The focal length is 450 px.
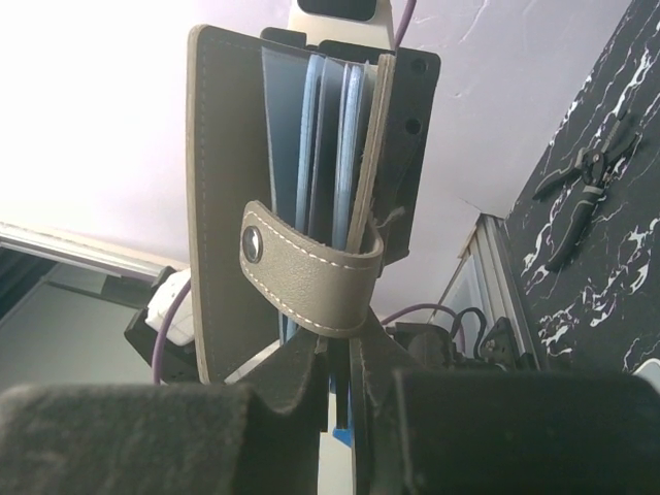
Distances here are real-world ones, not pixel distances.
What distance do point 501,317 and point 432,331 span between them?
135 mm

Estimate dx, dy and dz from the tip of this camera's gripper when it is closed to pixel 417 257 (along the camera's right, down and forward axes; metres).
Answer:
(0.152, -0.003, 0.647)

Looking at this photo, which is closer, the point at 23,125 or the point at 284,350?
the point at 284,350

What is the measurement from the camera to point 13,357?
261.0 cm

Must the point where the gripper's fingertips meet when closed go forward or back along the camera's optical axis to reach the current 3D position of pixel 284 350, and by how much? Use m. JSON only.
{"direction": "back", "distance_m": 0.053}

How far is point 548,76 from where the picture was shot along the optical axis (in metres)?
0.580

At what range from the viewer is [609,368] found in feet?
1.174

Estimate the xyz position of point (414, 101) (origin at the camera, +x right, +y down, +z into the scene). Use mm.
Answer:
(40, -68, 208)

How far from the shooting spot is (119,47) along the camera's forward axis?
2.107ft

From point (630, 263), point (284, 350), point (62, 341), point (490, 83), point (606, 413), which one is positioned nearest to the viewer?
point (606, 413)

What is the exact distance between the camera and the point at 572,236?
45.2 cm

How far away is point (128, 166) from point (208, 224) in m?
0.706

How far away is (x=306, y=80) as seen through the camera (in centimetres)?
10.6

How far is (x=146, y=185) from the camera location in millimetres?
774

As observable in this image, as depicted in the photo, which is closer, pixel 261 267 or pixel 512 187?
pixel 261 267

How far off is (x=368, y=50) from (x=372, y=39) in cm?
1.2

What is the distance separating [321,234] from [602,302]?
374mm

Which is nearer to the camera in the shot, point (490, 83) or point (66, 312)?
point (490, 83)

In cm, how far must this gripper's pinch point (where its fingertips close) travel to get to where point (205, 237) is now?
4.9

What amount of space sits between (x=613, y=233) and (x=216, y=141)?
1.321ft

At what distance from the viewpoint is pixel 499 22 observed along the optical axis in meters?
0.552

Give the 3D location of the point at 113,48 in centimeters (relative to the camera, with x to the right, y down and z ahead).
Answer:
(-30.7, -28.2, 64.5)

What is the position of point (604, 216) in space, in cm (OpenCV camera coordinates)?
(26.6, -3.0, 41.9)

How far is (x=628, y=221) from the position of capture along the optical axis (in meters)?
0.384

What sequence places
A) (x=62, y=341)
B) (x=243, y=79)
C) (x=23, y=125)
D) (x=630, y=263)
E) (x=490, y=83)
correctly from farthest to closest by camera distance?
(x=62, y=341), (x=23, y=125), (x=490, y=83), (x=630, y=263), (x=243, y=79)

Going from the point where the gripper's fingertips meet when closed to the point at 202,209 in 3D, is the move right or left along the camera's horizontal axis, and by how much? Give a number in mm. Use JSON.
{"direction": "left", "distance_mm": 40}

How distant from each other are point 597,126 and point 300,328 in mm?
495
